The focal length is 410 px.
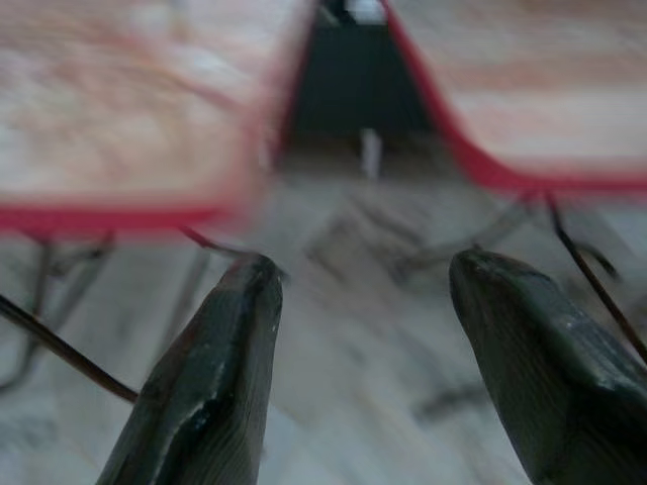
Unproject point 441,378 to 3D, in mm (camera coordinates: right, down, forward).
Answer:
(262, 306, 892)

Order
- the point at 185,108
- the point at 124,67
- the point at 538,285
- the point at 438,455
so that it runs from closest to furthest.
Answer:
the point at 538,285 < the point at 185,108 < the point at 124,67 < the point at 438,455

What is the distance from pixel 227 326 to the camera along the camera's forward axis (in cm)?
6.6

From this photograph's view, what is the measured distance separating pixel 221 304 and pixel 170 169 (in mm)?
105

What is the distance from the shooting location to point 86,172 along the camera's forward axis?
0.158 meters

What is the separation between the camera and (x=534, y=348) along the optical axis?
65mm

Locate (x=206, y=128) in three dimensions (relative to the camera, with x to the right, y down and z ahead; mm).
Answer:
(-53, -51, 187)

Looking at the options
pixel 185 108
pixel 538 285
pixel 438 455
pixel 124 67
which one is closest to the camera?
pixel 538 285

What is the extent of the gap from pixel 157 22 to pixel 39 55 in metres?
0.101

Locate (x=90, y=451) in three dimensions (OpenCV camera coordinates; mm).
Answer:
(-447, 410, 786)

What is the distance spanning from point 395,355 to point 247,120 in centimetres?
83.5

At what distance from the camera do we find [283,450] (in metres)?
0.786

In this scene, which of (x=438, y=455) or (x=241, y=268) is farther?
(x=438, y=455)

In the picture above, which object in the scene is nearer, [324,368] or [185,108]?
[185,108]

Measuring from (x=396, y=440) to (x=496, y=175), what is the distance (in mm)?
753

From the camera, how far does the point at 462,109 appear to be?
22.1 cm

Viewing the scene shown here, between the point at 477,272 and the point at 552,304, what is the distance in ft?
0.065

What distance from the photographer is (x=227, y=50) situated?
0.280 metres

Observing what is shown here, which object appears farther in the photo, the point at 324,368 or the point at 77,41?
the point at 324,368

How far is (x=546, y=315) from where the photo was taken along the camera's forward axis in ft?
0.215

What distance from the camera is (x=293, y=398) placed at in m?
0.855

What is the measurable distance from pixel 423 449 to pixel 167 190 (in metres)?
0.809

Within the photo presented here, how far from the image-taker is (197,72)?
0.804 ft
